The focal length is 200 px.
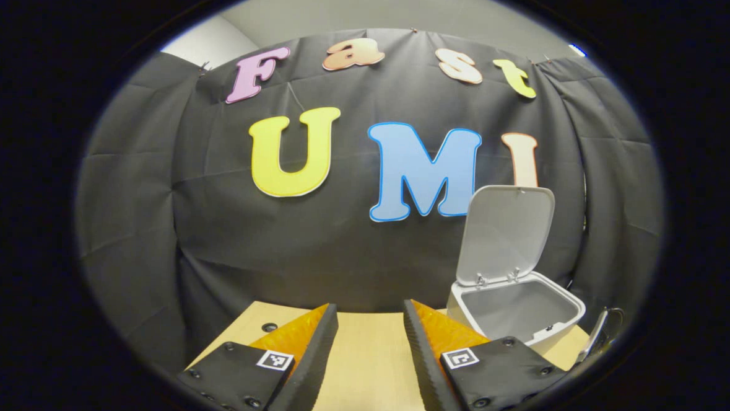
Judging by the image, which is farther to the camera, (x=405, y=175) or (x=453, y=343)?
(x=405, y=175)

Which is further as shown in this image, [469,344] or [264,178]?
[264,178]

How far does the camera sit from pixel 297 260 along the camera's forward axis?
0.62 metres

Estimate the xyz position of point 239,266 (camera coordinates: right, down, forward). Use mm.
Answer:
(-487, 261, 625)

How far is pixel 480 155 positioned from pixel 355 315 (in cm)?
77.6

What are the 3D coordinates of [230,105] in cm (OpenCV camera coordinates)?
(-55.9, -48.1, 58.0)

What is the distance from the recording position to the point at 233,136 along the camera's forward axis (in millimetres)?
598

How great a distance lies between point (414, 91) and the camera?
541 mm

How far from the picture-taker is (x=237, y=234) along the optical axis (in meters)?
0.62

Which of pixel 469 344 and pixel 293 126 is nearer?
pixel 469 344

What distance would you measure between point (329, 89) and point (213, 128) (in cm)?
51.5

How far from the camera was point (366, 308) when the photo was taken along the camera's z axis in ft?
2.06

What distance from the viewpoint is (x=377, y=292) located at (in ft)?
2.02

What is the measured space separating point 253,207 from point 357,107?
51.6 cm

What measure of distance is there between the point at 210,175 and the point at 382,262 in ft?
2.46

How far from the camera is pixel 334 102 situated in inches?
22.39

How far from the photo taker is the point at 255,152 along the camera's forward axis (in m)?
0.59
